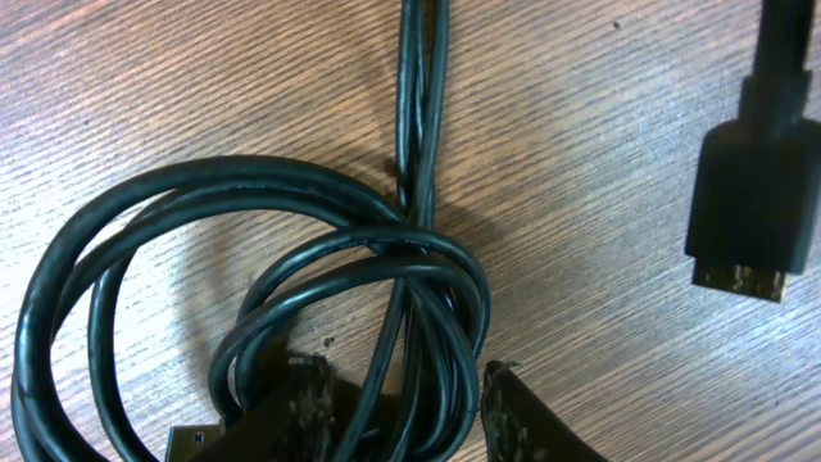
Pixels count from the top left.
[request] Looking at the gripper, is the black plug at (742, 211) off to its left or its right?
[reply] Right.
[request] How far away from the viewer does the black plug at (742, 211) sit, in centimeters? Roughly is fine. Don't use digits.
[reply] Six centimetres.
